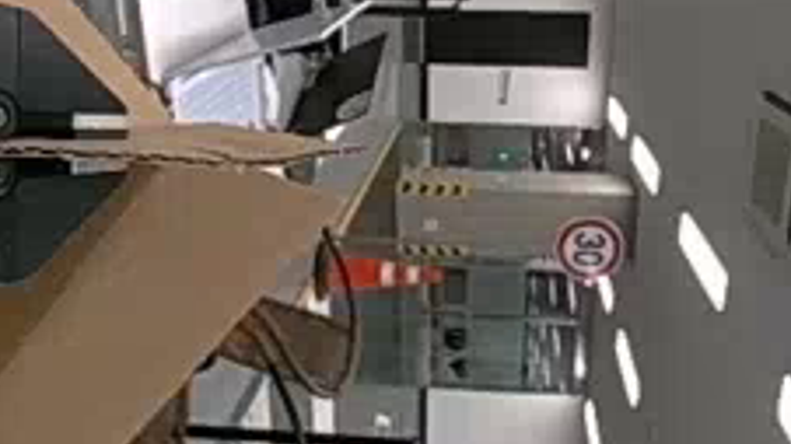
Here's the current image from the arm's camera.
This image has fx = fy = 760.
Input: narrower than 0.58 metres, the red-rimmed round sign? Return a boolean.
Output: true
